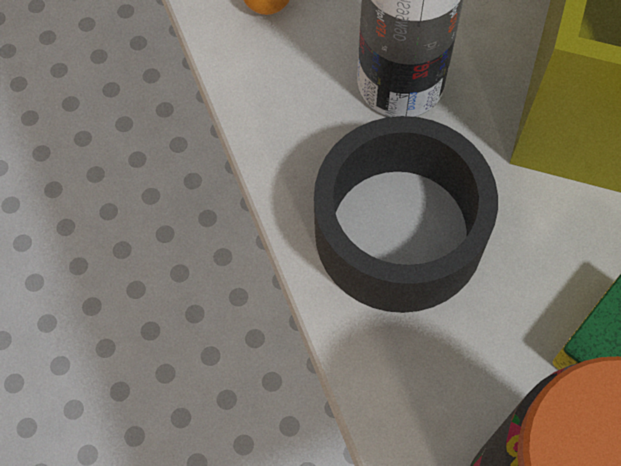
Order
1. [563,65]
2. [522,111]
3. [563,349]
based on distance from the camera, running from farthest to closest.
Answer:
[522,111]
[563,349]
[563,65]

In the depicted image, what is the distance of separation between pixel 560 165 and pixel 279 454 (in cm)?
67.7

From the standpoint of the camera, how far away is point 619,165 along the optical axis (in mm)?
523

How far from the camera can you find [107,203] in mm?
1251

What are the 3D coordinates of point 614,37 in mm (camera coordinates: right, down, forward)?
(187, -120, 586)

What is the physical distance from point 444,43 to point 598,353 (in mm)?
179

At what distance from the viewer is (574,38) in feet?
1.47

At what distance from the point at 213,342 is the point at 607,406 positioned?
0.86 metres

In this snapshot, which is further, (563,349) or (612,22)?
(612,22)

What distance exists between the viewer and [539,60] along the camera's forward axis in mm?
545

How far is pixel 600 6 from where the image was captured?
0.59 m

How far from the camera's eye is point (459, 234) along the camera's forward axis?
541mm

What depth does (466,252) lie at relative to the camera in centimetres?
48.5

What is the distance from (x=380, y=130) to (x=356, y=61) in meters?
0.09

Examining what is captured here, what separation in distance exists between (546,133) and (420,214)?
83 mm

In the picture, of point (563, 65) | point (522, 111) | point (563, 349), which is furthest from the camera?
point (522, 111)

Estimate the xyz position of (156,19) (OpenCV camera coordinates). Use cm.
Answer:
(-22.0, -30.4, 136.1)

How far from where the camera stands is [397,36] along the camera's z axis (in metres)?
0.49

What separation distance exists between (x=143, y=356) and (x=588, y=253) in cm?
74.5

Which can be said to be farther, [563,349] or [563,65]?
[563,349]

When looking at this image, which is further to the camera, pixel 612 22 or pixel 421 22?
pixel 612 22

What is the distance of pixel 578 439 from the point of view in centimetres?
34.5

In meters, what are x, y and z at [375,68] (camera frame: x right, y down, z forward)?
(0.036, -0.091, 0.529)
